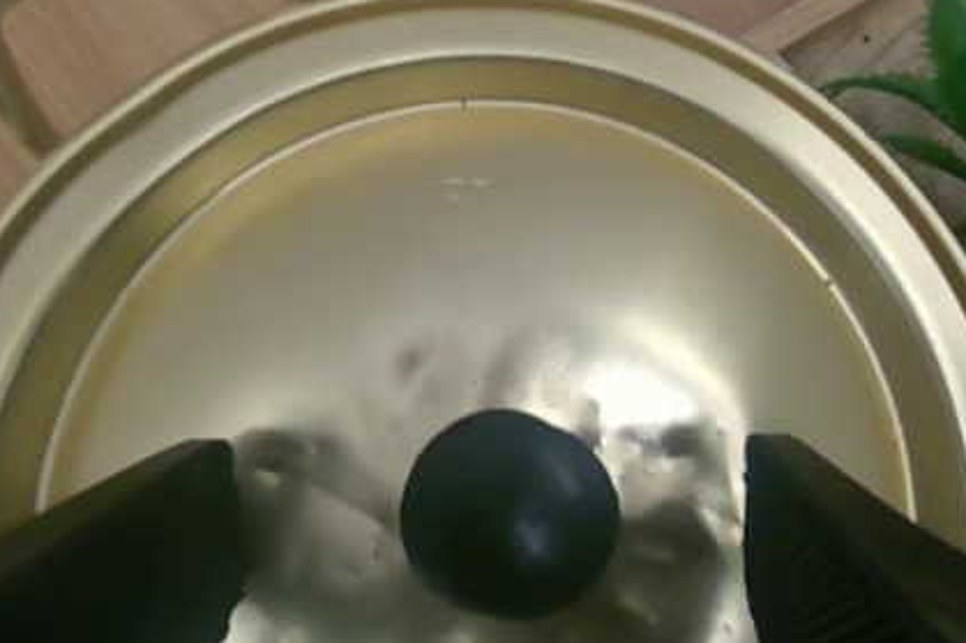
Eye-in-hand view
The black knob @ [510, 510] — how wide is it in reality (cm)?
About 2.6 cm across.
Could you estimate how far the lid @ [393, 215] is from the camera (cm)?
Roughly 14.4 cm from the viewpoint.
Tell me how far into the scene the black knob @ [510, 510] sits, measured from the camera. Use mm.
Maybe 104 mm.
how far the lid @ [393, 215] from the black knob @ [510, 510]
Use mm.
~58 mm
